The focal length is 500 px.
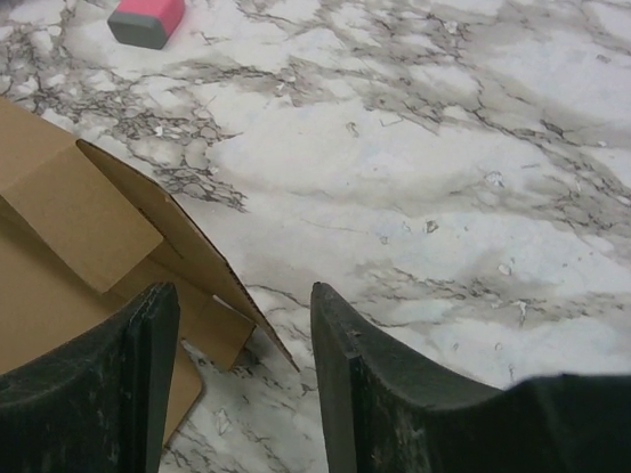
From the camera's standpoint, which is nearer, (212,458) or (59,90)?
(212,458)

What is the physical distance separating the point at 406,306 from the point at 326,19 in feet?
0.71

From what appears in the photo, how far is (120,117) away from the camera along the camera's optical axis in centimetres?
33.1

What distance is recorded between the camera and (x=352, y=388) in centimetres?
8.1

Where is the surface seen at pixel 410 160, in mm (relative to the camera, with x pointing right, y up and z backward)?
(53, 44, -290)

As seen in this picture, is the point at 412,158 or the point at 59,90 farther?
the point at 59,90

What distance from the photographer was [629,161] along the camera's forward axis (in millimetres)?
275

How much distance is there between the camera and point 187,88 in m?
0.34

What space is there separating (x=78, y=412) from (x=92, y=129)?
0.30 m

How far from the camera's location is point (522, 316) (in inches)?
9.58

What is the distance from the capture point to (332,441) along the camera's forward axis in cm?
10.7

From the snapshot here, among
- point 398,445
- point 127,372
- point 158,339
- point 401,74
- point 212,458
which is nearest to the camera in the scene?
point 398,445

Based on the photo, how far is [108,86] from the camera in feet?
1.14

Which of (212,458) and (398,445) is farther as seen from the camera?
(212,458)

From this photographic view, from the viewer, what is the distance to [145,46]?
359 millimetres

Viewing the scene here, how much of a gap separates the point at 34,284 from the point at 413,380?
269 millimetres

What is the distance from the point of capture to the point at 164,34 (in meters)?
0.35

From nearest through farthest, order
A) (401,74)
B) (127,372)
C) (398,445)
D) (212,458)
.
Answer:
(398,445)
(127,372)
(212,458)
(401,74)

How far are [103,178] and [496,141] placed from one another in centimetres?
22.4

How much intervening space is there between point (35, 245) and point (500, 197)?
27.1 cm

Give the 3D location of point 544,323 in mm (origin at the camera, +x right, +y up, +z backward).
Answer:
(105, -40, -241)

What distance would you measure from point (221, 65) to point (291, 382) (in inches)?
8.83

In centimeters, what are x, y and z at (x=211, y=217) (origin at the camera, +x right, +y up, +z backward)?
(-6.1, 1.1, -28.5)
